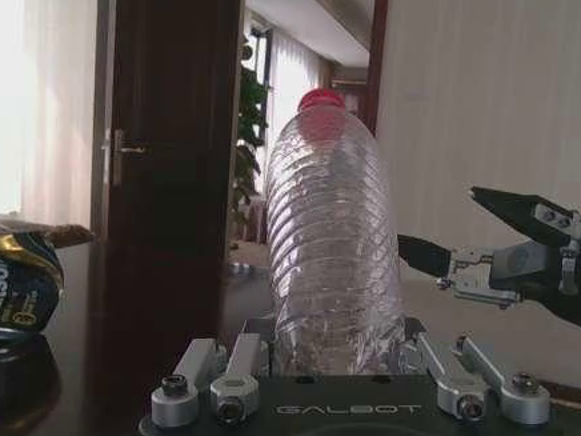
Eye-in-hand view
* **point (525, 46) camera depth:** 2.33 m
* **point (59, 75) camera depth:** 2.34 m
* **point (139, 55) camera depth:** 2.31 m
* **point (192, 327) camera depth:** 0.57 m
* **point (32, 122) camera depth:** 2.42 m
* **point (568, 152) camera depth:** 2.32 m
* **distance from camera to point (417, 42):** 2.50 m
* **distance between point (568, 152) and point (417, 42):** 0.86 m
